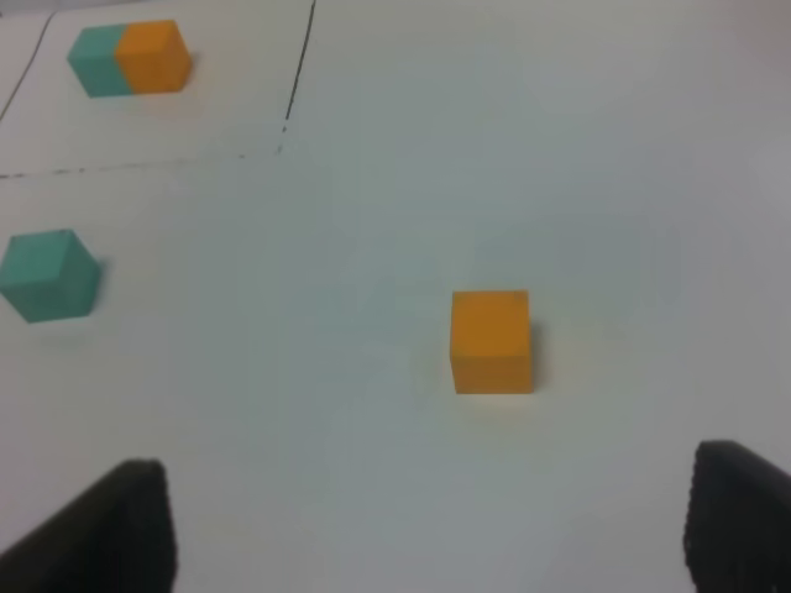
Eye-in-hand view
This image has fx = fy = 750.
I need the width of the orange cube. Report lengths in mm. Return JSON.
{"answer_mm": 40}

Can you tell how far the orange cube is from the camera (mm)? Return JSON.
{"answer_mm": 381}

